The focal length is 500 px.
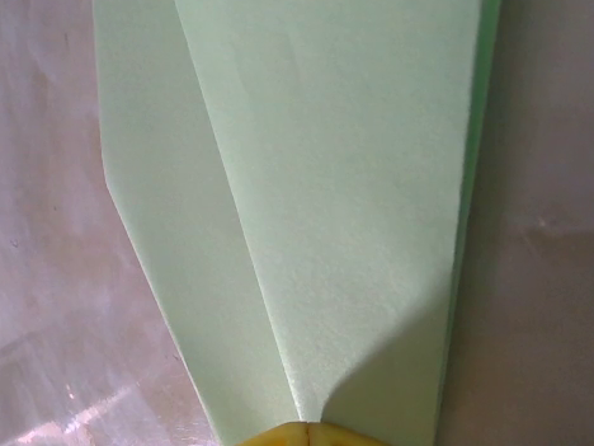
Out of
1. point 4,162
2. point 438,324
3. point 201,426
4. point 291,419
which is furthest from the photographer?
point 4,162

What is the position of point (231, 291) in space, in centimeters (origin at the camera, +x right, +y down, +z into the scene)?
(-1.3, 1.4, 10.1)

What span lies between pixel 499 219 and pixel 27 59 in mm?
145

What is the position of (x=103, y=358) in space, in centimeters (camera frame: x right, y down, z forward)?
(-6.0, 4.2, 15.3)

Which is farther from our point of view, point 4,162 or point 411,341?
point 4,162

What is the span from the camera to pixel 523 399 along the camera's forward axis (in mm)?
62

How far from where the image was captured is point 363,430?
3.21 inches

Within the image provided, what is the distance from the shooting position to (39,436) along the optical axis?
22.2 centimetres

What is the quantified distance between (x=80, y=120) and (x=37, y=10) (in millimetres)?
34

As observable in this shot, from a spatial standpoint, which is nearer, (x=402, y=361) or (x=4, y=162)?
(x=402, y=361)

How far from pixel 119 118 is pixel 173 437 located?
8.4 cm

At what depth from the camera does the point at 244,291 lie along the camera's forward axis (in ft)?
0.322

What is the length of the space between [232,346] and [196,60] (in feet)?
0.188

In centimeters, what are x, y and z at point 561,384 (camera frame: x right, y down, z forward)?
(3.2, 2.0, 5.9)

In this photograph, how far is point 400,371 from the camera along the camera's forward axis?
0.073 metres

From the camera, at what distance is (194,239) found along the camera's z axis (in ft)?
0.350

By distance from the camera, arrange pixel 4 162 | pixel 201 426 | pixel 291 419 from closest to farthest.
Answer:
pixel 291 419 < pixel 201 426 < pixel 4 162

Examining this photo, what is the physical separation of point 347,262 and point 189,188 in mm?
43

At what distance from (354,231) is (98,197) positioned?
0.087 meters

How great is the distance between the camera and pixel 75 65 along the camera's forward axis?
0.427 feet

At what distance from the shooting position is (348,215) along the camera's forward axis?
0.075 metres

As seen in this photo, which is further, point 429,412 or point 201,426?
point 201,426

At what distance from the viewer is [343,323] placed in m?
0.080
